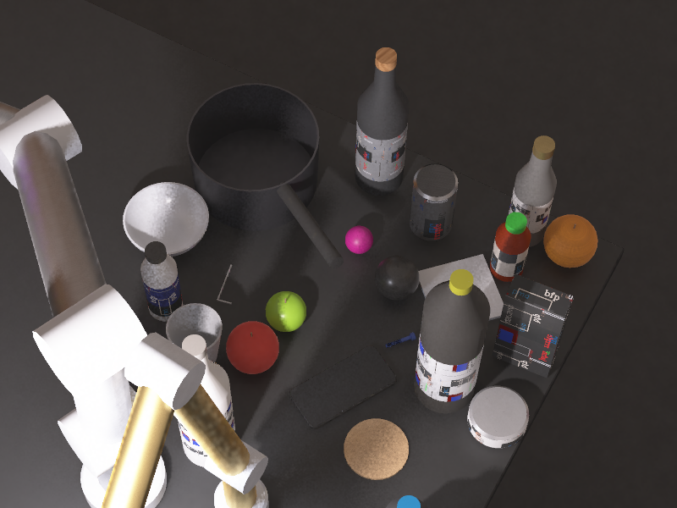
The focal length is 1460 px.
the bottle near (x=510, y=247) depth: 7.0 ft.
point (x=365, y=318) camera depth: 7.1 ft.
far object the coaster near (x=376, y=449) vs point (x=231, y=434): The coaster near (x=376, y=449).
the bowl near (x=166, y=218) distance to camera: 7.4 ft.
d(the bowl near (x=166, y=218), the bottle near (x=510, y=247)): 1.8 ft.
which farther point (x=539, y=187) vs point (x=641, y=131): Point (x=641, y=131).
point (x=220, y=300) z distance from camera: 7.2 ft.
